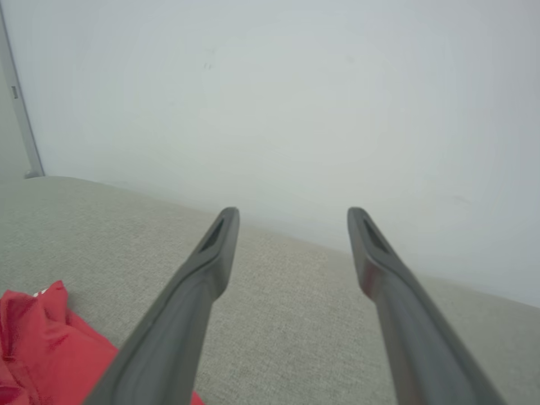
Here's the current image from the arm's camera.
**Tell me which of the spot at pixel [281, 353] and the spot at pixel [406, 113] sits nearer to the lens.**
spot at pixel [281, 353]

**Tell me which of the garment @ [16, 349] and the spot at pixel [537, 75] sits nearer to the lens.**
garment @ [16, 349]

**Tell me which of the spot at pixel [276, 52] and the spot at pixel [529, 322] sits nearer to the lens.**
spot at pixel [529, 322]

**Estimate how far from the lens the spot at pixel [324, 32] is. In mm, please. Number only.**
486

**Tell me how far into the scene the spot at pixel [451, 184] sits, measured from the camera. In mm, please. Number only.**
485

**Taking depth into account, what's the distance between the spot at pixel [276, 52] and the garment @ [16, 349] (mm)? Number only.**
560

